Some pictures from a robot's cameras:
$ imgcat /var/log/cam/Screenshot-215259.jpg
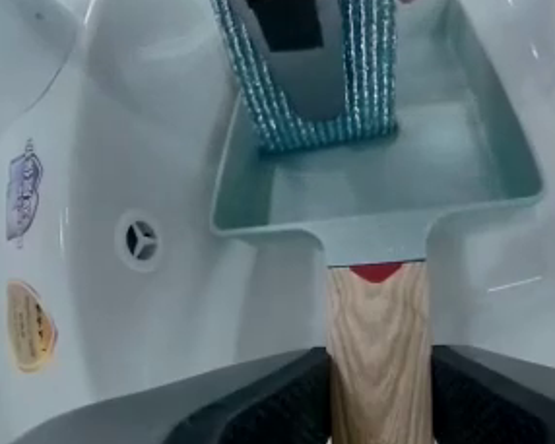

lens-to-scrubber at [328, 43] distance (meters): 0.09
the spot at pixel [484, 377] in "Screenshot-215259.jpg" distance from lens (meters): 0.06
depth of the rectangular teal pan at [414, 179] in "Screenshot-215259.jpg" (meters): 0.14
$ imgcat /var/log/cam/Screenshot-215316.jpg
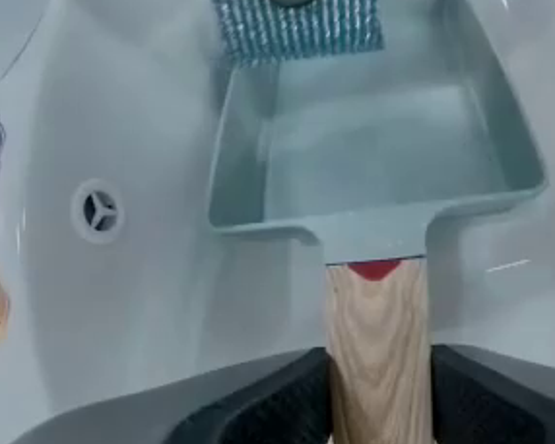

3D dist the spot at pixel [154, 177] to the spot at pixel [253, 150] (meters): 0.06
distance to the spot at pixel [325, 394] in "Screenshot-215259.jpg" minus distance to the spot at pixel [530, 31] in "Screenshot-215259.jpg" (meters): -0.06
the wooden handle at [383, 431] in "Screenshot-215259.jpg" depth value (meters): 0.08
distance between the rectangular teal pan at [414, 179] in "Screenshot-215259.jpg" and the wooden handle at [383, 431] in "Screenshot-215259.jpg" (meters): 0.12
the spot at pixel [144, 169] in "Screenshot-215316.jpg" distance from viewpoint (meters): 0.15
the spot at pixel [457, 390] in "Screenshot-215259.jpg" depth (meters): 0.06
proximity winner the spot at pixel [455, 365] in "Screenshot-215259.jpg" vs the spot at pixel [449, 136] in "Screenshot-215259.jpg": spot at pixel [455, 365] in "Screenshot-215259.jpg"
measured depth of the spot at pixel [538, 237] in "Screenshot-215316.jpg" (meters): 0.13
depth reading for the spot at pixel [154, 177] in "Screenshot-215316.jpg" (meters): 0.15
